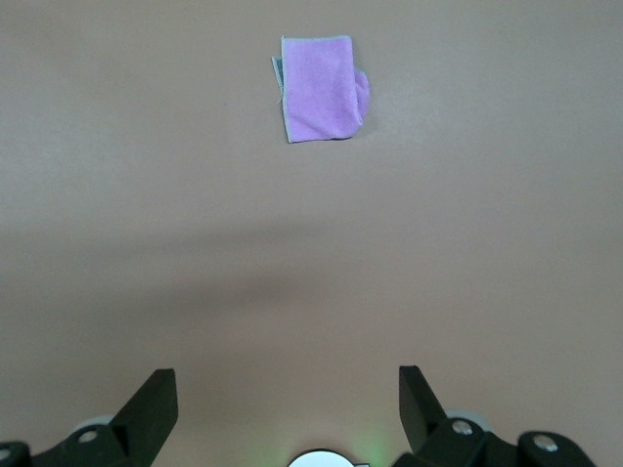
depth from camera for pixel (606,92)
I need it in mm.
About 571 mm
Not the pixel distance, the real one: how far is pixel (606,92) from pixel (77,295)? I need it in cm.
About 92.3 cm
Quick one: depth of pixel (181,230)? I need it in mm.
About 630 mm
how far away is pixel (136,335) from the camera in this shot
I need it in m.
About 0.667 m
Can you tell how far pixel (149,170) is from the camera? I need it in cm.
About 61.5 cm
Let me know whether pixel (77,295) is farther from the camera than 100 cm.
Nope
